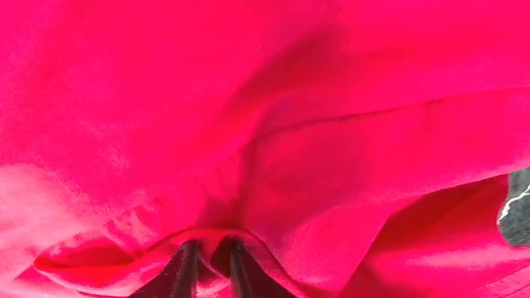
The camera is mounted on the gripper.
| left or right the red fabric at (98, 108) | left |
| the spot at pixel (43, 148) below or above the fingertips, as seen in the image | above |
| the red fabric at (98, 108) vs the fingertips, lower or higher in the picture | higher |
